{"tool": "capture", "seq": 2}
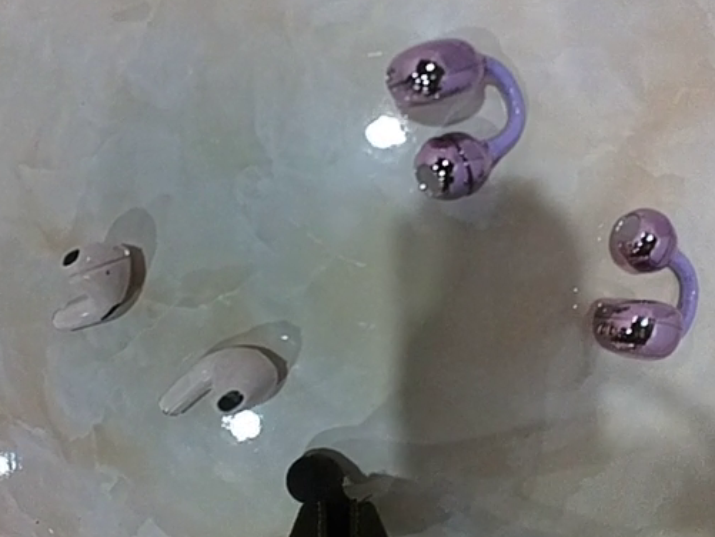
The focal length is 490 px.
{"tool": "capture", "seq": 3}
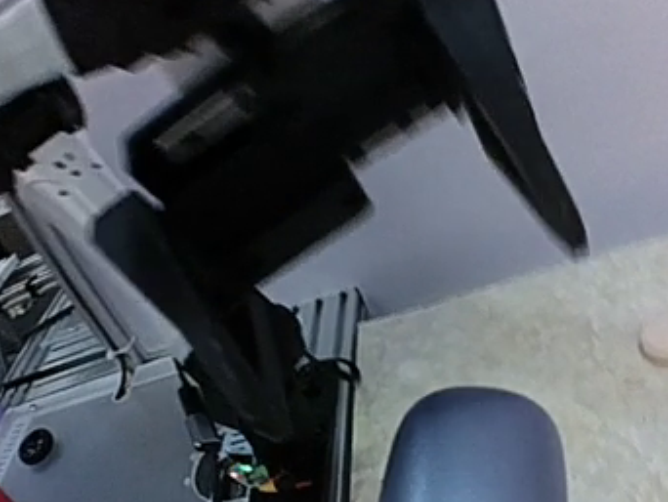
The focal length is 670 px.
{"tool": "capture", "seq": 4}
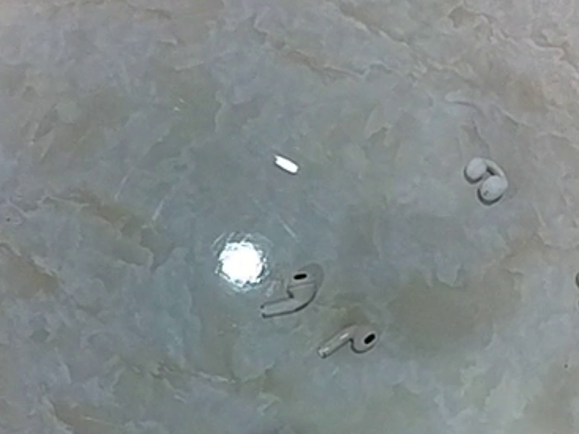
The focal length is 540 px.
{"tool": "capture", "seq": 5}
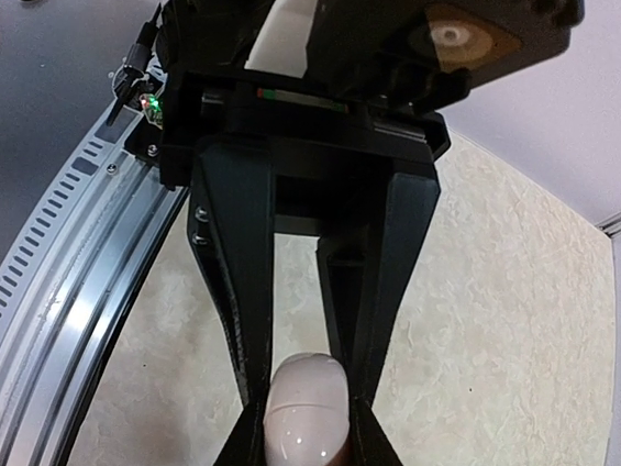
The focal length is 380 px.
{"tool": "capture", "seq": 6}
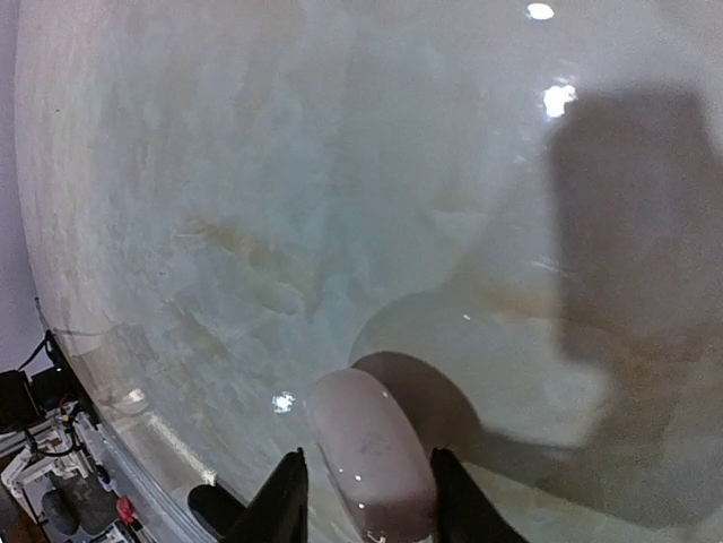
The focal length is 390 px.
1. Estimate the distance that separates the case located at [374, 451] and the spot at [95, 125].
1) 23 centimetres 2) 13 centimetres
1
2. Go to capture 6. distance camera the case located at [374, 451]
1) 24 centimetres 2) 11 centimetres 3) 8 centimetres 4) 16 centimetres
3
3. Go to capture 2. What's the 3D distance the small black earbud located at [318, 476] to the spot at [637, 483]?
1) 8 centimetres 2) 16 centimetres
1
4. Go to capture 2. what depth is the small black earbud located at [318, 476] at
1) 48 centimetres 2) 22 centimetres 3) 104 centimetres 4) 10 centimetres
4
